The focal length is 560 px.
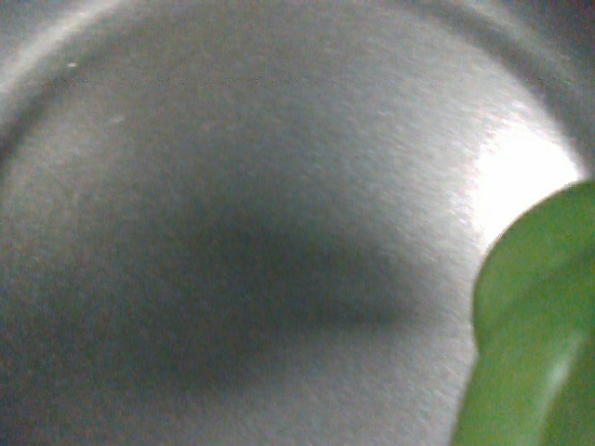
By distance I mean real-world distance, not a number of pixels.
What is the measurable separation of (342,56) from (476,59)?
0.03 metres

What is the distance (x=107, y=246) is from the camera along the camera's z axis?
0.490 feet

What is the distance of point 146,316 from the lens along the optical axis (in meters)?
0.15

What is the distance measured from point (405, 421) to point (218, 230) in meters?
0.07

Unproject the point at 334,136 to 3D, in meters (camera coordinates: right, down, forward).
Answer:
(0.009, -0.023, 0.148)

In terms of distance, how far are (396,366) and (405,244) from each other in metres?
0.03

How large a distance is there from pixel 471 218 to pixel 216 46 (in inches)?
3.15

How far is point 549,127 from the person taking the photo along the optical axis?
14.4cm

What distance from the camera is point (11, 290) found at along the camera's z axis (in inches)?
5.92

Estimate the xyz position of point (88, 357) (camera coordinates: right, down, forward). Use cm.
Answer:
(-5.5, 3.5, 15.0)

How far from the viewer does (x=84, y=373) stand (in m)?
0.15

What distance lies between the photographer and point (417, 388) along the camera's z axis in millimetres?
148

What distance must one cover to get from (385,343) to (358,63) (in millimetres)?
73

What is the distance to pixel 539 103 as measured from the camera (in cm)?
14.4

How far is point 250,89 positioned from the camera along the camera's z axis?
14.8cm

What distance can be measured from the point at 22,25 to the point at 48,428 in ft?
0.34

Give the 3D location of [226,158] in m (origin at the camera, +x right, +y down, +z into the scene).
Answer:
(-0.019, -0.017, 0.148)

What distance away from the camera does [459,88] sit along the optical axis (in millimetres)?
146
